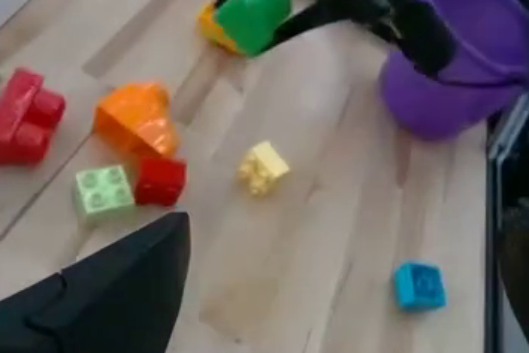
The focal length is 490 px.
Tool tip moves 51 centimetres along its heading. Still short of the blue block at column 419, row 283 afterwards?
No.
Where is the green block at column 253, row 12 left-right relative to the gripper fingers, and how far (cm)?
Left by 3.5 centimetres.
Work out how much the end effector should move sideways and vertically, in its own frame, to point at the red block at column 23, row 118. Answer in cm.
Left by 19.5 centimetres; down by 3.8 centimetres.
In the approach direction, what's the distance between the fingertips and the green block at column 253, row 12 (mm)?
Approx. 171 millimetres.
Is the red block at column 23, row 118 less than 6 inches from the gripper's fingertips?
No.
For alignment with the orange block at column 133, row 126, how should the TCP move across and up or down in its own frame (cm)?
Left by 13.1 centimetres; down by 5.2 centimetres.
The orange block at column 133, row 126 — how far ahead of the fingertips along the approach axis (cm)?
Approx. 23.8 centimetres.
